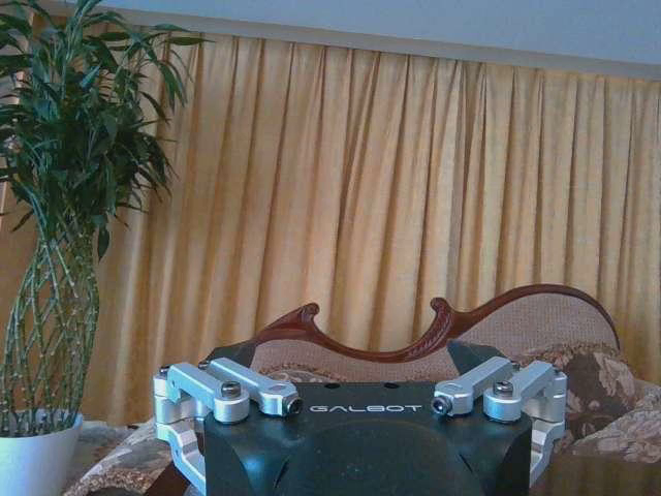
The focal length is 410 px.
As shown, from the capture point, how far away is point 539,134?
2.390 metres

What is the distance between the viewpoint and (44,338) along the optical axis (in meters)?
1.658

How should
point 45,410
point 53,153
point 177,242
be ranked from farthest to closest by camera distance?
point 177,242 → point 45,410 → point 53,153

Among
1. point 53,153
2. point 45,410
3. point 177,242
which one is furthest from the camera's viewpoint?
point 177,242

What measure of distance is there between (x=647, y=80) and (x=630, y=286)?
1239 mm

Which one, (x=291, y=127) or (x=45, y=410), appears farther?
(x=291, y=127)

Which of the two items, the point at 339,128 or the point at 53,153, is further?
the point at 339,128

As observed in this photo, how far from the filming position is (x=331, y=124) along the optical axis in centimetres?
233.3

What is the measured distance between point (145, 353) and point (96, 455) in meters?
0.524

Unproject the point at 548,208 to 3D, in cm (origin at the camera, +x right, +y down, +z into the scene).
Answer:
(126.6, -26.3, 236.5)

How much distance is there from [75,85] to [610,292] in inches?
111.84

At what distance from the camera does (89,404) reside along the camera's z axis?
222.3cm

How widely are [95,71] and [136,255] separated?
103.9 centimetres

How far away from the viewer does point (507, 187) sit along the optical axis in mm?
2363

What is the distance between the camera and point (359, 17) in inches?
77.41

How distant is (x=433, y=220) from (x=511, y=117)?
0.787m

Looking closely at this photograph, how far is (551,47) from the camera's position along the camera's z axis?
205.1 cm

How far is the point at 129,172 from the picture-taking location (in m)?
1.865

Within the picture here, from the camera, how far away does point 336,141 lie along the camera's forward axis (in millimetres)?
2325

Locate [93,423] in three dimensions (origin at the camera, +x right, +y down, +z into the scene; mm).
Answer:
(-1329, 946, 2250)

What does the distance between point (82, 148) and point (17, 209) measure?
1040mm

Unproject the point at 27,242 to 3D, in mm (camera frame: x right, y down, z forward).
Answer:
(-1722, -62, 2283)
